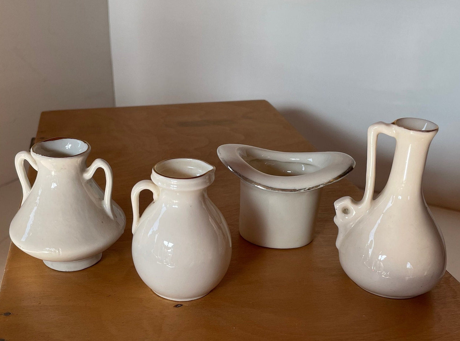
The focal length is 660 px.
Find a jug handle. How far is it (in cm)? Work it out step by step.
Position in the image: (372, 159)
Endpoints: (364, 210), (381, 121)
Apparent span = √((381 - 364)² + (210 - 121)²) = 91 px
Physical span ≈ 5.1 cm
Distance = focal length × physical span / apparent span = 660 × 5.1 / 91 = 37.0 cm
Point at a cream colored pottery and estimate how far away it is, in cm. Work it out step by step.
Position in the image: (393, 220)
Endpoints: (386, 296), (401, 119)
Apparent span = √((401 - 386)² + (296 - 119)²) = 178 px
Physical span ≈ 9.8 cm
Distance = focal length × physical span / apparent span = 660 × 9.8 / 178 = 36.3 cm
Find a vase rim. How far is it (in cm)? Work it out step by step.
Position in the image: (285, 168)
Endpoints: (221, 161), (351, 170)
Apparent span = √((351 - 221)² + (170 - 161)²) = 130 px
Physical span ≈ 8.2 cm
Distance = focal length × physical span / apparent span = 660 × 8.2 / 130 = 41.6 cm
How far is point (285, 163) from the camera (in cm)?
43.6
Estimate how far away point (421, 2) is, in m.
0.653
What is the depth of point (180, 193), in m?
0.348
